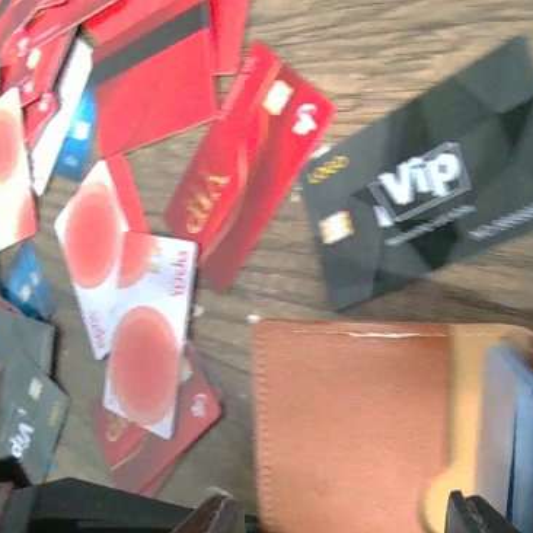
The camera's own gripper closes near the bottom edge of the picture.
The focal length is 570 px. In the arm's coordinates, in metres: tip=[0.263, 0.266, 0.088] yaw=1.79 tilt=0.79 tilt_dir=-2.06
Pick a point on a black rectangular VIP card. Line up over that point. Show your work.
Black rectangular VIP card: at (459, 172)
Spot straight below the gripper: (487, 470)
Error right in the picture ≈ -0.014 m
Error up in the picture ≈ 0.083 m
Picture right, in the arm's axes = (cos(yaw), sin(yaw)) = (cos(1.79), sin(1.79)) = (-0.217, 0.976)
Picture up, in the arm's axes = (-sin(yaw), cos(yaw)) = (-0.976, -0.217)
Move = error right × picture right + error up × picture up = -0.014 × (-0.217, 0.976) + 0.083 × (-0.976, -0.217) = (-0.078, -0.032) m
New position = tip + move = (0.263, 0.266) + (-0.078, -0.032) = (0.185, 0.234) m
Length of the move = √((-0.078)² + (-0.032)²) = 0.084 m
Lined up already (within 0.02 m)? 0.084 ≥ 0.02, so no
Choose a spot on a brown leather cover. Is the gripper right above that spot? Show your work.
Brown leather cover: at (369, 408)
Spot straight below the gripper: (487, 470)
Error right in the picture ≈ -0.032 m
Error up in the picture ≈ 0.014 m
Picture right, in the arm's axes = (cos(yaw), sin(yaw)) = (cos(1.79), sin(1.79)) = (-0.217, 0.976)
Picture up, in the arm's axes = (-sin(yaw), cos(yaw)) = (-0.976, -0.217)
Move = error right × picture right + error up × picture up = -0.032 × (-0.217, 0.976) + 0.014 × (-0.976, -0.217) = (-0.007, -0.034) m
New position = tip + move = (0.263, 0.266) + (-0.007, -0.034) = (0.256, 0.232) m
Length of the move = √((-0.007)² + (-0.034)²) = 0.035 m
Lined up (within 0.02 m)? 0.035 ≥ 0.02, so no
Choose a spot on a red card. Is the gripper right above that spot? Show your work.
Red card: at (252, 153)
Spot straight below the gripper: (487, 470)
Error right in the picture ≈ -0.099 m
Error up in the picture ≈ 0.105 m
Picture right, in the arm's axes = (cos(yaw), sin(yaw)) = (cos(1.79), sin(1.79)) = (-0.217, 0.976)
Picture up, in the arm's axes = (-sin(yaw), cos(yaw)) = (-0.976, -0.217)
Move = error right × picture right + error up × picture up = -0.099 × (-0.217, 0.976) + 0.105 × (-0.976, -0.217) = (-0.081, -0.119) m
New position = tip + move = (0.263, 0.266) + (-0.081, -0.119) = (0.182, 0.147) m
Length of the move = √((-0.081)² + (-0.119)²) = 0.144 m
Lined up (within 0.02 m)? 0.144 ≥ 0.02, so no
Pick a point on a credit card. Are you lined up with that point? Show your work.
Credit card: at (158, 265)
Spot straight below the gripper: (487, 470)
Error right in the picture ≈ -0.156 m
Error up in the picture ≈ 0.067 m
Picture right, in the arm's axes = (cos(yaw), sin(yaw)) = (cos(1.79), sin(1.79)) = (-0.217, 0.976)
Picture up, in the arm's axes = (-sin(yaw), cos(yaw)) = (-0.976, -0.217)
Move = error right × picture right + error up × picture up = -0.156 × (-0.217, 0.976) + 0.067 × (-0.976, -0.217) = (-0.032, -0.167) m
New position = tip + move = (0.263, 0.266) + (-0.032, -0.167) = (0.231, 0.099) m
Length of the move = √((-0.032)² + (-0.167)²) = 0.170 m
Lined up (within 0.02 m)? 0.170 ≥ 0.02, so no
